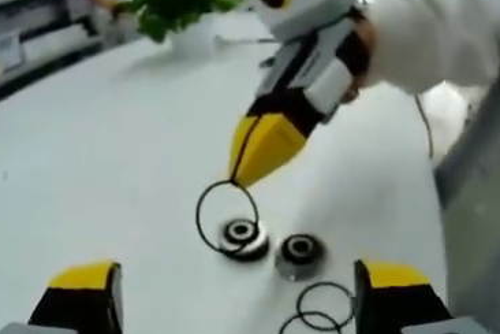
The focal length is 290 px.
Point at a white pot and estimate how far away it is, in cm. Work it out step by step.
Pixel: (194, 43)
Edge pixels: (171, 36), (215, 36)
Apparent span = 215 - 171 = 44 px
Actual span ~ 13.3 cm
Depth = focal length * actual span / apparent span = 290 * 13.3 / 44 = 87.7 cm
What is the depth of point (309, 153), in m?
0.357
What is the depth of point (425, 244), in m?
0.208
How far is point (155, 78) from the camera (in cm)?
71.0
